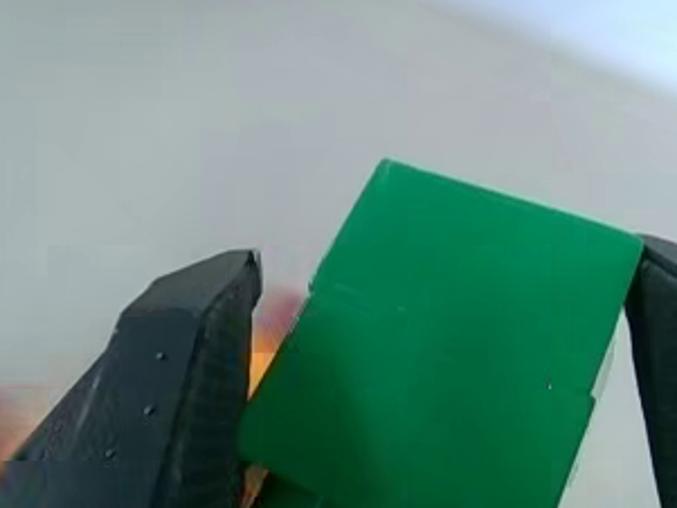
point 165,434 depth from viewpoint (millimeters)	66
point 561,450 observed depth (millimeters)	85
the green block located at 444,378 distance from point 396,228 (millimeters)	19
